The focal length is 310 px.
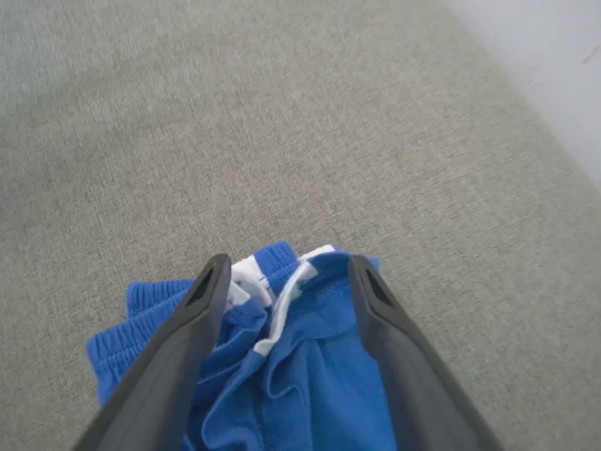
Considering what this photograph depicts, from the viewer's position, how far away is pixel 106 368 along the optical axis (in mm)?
133

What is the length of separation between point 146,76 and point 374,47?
172 mm

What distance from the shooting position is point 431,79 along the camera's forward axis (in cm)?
23.9

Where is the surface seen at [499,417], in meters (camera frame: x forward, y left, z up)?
(0.166, -0.108, -0.104)

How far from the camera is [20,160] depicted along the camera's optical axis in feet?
0.619

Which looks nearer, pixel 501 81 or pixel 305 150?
pixel 305 150

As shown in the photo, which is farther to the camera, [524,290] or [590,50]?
[590,50]

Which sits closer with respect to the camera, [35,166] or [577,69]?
[35,166]

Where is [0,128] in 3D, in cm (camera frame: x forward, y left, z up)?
(19.6, 20.5, 6.7)

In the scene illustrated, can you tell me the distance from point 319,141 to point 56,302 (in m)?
0.184

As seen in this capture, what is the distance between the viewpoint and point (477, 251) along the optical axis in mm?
196

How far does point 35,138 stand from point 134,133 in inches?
2.67

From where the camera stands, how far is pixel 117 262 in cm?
17.1

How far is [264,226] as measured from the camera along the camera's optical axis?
0.602 ft

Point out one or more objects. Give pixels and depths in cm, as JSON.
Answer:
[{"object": "garment", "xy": [292, 376], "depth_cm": 13.8}]

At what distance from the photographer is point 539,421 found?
0.168 meters

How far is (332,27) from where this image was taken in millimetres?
241

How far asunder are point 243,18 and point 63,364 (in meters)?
0.260
